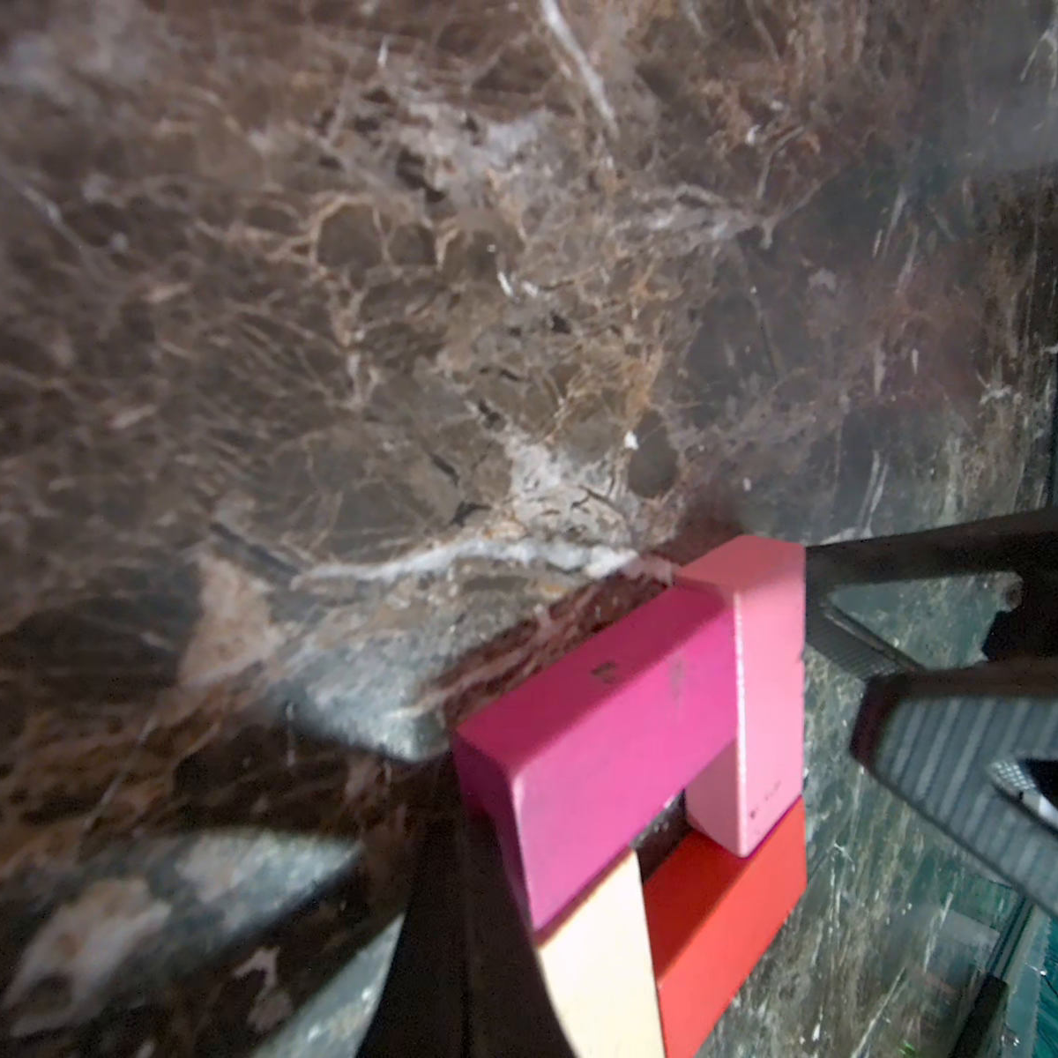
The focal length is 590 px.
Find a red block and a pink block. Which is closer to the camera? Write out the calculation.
Red block: at (718, 901), depth ≈ 12.8 cm
Pink block: at (577, 755), depth ≈ 9.3 cm
Compare the depths: 9.3 < 12.8
Closer to the camera: pink block
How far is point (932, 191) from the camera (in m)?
0.194
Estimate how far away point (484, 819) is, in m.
0.091
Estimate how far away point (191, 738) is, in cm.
7.2
